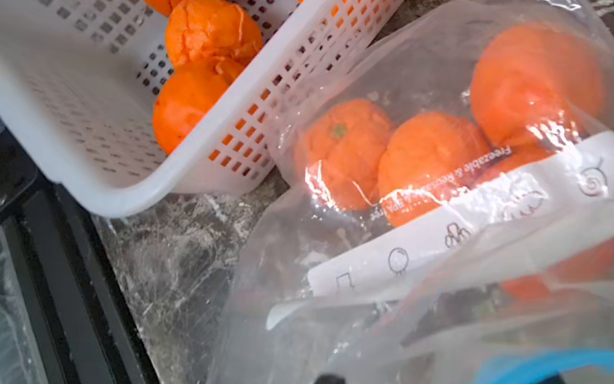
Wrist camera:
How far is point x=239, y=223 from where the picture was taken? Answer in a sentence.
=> Its depth is about 35.6 cm.
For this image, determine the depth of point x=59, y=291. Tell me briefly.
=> Looks like 41.4 cm.
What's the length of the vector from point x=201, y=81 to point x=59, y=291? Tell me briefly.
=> Approximately 20.1 cm.
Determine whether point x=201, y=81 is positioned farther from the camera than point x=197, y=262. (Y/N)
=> N
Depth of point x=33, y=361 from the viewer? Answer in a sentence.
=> Its depth is about 39.3 cm.
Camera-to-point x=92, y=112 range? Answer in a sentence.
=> That's 35.6 cm.
